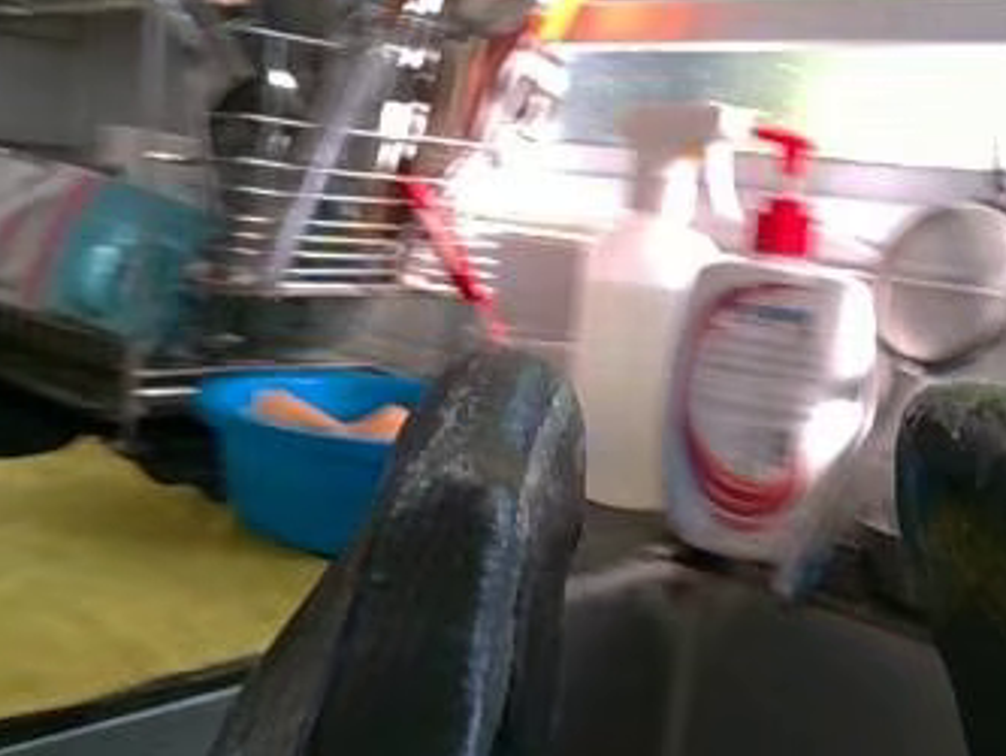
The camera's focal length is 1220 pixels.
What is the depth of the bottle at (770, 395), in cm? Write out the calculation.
True size ≈ 15.3 cm
Endpoints: (732, 557), (812, 219)
Size in pixels = sqrt((812 - 732)^2 + (557 - 219)^2) = 347 px
Depth = focal length * true size / size in pixels = 1220 * 15.3 / 347 = 53.8 cm
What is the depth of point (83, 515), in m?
0.48
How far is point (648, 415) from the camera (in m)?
0.59
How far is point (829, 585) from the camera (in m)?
0.50
